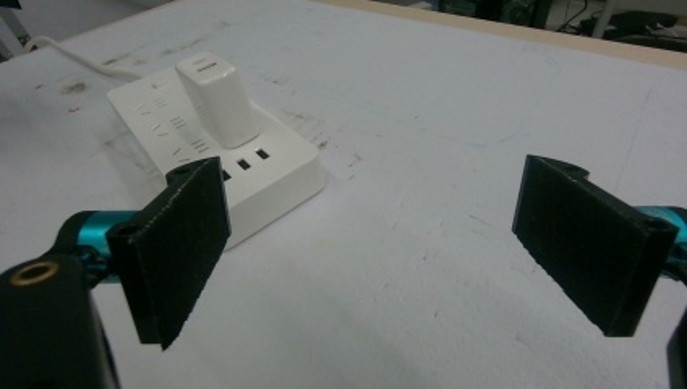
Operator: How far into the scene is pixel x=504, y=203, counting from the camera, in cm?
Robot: 22.0 cm.
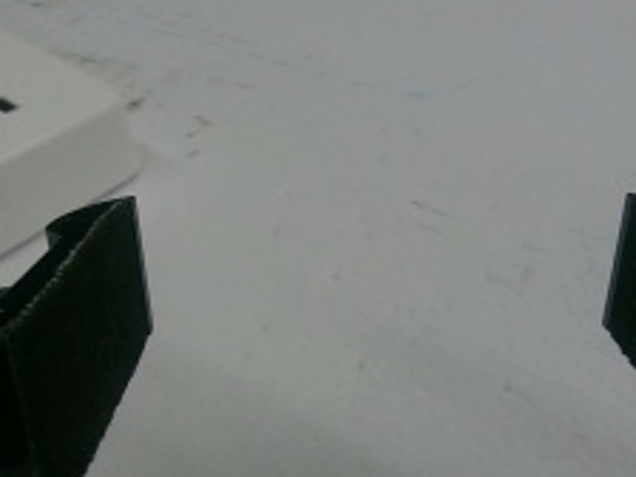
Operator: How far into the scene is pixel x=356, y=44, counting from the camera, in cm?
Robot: 29.7 cm.
